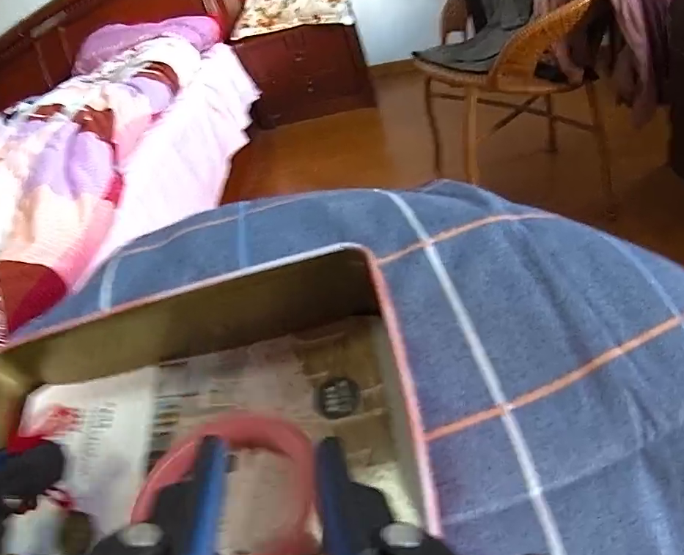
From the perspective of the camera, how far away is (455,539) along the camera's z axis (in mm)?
122

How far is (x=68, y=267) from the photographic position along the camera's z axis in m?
0.570

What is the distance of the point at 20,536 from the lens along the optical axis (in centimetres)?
14.0

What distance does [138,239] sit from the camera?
0.293 m

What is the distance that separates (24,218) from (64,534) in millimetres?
622

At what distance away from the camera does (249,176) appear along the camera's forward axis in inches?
66.62

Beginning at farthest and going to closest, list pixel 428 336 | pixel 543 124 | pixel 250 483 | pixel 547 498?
pixel 543 124 > pixel 428 336 > pixel 250 483 > pixel 547 498

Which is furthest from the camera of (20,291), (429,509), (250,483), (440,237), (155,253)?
(20,291)

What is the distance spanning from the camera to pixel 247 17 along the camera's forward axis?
5.443 feet

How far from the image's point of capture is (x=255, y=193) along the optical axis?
1.586 m

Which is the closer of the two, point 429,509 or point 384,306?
point 429,509

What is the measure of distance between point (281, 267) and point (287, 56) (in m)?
1.862

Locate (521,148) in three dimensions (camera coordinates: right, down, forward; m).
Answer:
(0.619, -0.447, 1.403)

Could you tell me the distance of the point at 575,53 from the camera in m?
0.797

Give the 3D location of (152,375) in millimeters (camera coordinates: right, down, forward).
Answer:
(-90, 46, 196)

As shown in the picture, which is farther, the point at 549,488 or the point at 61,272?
the point at 61,272

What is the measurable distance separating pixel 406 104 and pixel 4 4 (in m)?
2.269

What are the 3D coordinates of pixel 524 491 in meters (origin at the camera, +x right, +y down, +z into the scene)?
(0.064, 0.067, 0.128)

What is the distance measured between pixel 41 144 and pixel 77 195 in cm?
18.7

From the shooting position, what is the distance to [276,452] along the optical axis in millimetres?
158

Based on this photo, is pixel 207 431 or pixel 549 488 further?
pixel 207 431

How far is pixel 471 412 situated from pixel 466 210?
11.2cm

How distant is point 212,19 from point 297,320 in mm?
1925
